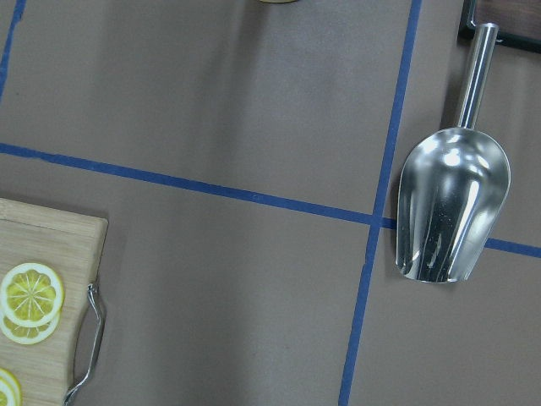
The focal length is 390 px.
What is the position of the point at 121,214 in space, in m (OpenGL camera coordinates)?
(-0.149, -0.013, -0.387)

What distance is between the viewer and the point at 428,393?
0.380m

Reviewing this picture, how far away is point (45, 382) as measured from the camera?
1.192ft

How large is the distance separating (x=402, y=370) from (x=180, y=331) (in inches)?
8.66

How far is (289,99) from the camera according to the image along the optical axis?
0.395 metres

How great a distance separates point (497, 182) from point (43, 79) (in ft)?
1.466

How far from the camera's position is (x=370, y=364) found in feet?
1.250

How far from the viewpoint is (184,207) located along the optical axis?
0.388m

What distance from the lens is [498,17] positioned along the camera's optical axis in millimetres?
385

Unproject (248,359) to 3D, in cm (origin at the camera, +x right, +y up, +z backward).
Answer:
(-2.3, -15.3, -38.1)

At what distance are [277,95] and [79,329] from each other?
0.981ft

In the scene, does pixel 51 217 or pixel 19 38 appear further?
pixel 19 38

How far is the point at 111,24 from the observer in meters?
0.398

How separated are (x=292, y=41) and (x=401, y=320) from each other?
0.984 feet

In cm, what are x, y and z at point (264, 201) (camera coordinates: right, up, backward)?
(-0.7, 0.0, -38.9)

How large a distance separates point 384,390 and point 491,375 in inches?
4.20

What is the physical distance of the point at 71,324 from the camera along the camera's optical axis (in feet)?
1.200

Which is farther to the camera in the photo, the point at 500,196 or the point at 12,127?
the point at 12,127

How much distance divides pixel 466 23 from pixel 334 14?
13.0 centimetres

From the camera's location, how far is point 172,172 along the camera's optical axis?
0.390 metres

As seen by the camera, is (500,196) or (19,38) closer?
(500,196)
